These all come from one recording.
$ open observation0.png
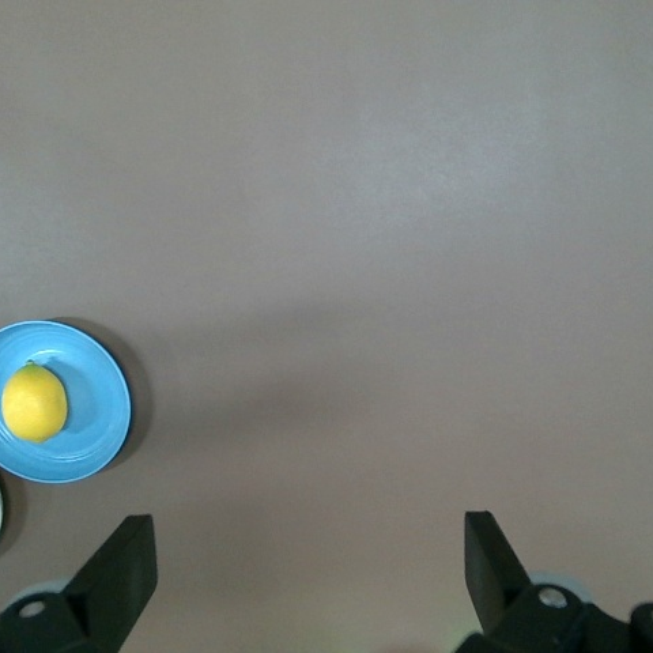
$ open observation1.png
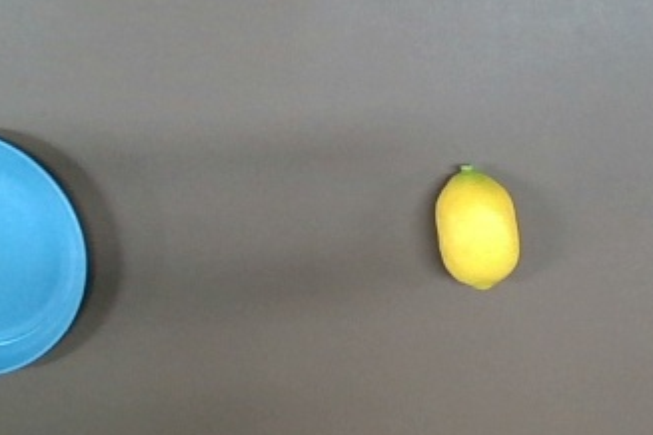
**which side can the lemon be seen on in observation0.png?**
Left.

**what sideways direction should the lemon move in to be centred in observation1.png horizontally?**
Left.

